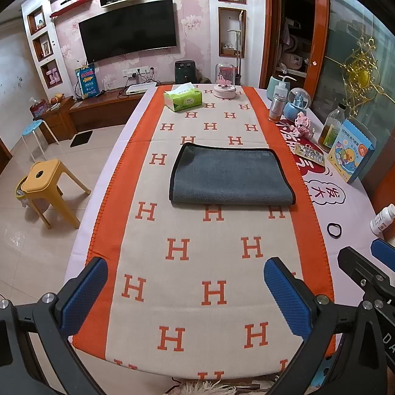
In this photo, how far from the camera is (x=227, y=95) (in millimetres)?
768

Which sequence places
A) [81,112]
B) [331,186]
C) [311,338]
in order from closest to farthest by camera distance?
[311,338], [331,186], [81,112]

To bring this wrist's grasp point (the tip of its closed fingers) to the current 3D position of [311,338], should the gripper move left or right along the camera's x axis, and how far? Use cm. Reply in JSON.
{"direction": "right", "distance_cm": 5.3}

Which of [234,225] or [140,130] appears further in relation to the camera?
[140,130]

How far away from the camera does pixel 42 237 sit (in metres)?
1.143

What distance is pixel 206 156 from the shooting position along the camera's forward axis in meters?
0.509

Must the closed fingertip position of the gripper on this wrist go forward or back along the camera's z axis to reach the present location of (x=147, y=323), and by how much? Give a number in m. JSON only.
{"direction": "forward", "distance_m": 0.140}

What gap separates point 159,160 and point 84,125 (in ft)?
6.989

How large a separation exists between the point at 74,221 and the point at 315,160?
58.21 inches

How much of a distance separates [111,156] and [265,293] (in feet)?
1.829

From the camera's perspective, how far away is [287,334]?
0.816ft

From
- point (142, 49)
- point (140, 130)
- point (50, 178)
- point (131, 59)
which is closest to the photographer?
point (140, 130)

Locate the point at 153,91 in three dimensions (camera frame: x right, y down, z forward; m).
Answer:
(-0.223, -0.571, 0.862)

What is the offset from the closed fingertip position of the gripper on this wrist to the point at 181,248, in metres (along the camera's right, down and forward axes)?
(-0.022, 0.060, 0.232)

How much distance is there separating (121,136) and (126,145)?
7.0cm

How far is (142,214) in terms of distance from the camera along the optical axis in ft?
1.335

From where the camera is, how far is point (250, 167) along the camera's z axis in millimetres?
481

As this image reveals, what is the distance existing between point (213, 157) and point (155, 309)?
0.396 metres

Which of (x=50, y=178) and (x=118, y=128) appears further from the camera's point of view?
(x=118, y=128)

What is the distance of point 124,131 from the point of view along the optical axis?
2.036 ft

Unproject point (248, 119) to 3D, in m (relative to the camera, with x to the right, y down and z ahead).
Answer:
(0.204, -0.305, 0.666)

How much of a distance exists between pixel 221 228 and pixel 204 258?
0.250ft

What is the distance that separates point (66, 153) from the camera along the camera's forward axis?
176.7 cm

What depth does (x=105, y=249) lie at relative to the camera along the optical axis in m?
0.352

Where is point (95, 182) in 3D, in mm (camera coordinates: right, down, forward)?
(-891, -138, 1467)

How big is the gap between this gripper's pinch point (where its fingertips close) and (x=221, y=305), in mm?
231

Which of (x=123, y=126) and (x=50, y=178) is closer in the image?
(x=50, y=178)
